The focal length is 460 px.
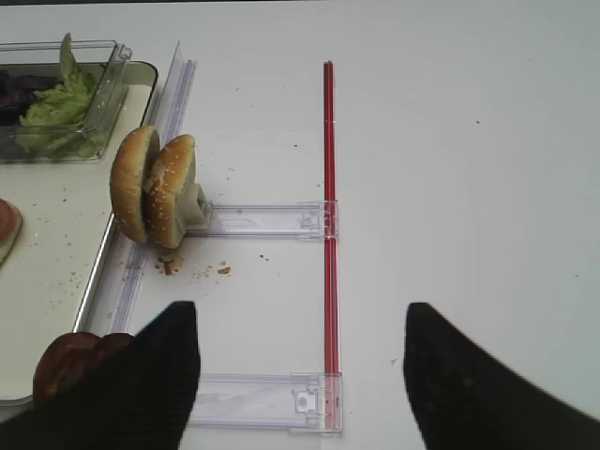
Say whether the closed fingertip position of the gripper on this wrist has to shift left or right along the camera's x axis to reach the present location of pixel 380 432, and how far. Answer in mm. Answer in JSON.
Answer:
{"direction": "right", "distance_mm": 52}

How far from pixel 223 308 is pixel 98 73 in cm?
31.2

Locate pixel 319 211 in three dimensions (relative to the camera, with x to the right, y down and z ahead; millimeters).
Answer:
(15, 1, 417)

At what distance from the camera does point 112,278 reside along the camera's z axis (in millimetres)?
383

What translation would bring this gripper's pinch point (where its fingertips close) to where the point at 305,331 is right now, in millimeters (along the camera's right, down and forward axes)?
(2, 59, 231)

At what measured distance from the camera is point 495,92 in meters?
0.505

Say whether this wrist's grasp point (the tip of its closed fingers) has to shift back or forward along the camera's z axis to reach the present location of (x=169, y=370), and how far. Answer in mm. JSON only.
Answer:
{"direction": "back", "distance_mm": 23}

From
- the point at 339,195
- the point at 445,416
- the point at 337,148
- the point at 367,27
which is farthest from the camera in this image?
the point at 367,27

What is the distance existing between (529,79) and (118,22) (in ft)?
1.685

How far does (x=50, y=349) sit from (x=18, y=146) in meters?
0.256

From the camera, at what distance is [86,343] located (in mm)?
284

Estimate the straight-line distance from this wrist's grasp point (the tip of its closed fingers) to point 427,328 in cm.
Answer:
3.4

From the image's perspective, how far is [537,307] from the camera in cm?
35.6

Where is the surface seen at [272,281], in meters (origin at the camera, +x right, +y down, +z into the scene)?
(-0.025, 0.059, 0.377)

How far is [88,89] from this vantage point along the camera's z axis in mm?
492

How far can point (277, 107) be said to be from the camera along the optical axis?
50.2cm

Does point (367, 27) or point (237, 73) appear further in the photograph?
point (367, 27)

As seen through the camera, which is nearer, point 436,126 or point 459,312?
point 459,312

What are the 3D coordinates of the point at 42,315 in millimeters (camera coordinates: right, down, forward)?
(-204, 82, 362)

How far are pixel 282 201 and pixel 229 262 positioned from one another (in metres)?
0.078

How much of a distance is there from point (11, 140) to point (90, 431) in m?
0.466

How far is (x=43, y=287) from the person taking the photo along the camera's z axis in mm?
377

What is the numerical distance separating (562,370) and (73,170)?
455mm

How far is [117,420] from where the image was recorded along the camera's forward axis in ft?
0.236

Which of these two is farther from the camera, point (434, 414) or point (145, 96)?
point (145, 96)

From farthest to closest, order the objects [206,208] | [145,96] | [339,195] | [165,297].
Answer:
[145,96]
[339,195]
[206,208]
[165,297]

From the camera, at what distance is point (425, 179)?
17.16 inches
